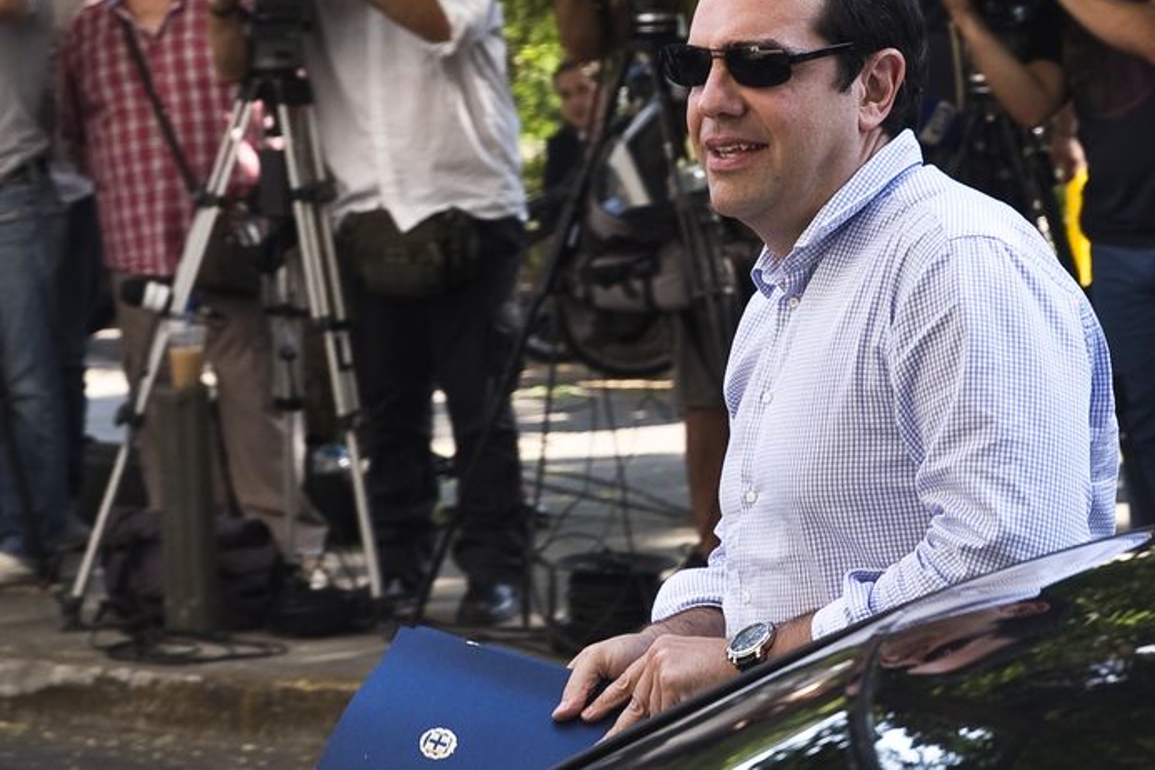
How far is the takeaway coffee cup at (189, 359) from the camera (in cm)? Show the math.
Edges: (186, 322), (182, 388)
Physical size ≈ 17.2 cm
Apparent size = sqrt((186 - 182)^2 + (388 - 322)^2) = 66 px
Focal length ≈ 2720 px
Distance = focal length * physical size / apparent size = 2720 * 17.2 / 66 = 708.8 cm
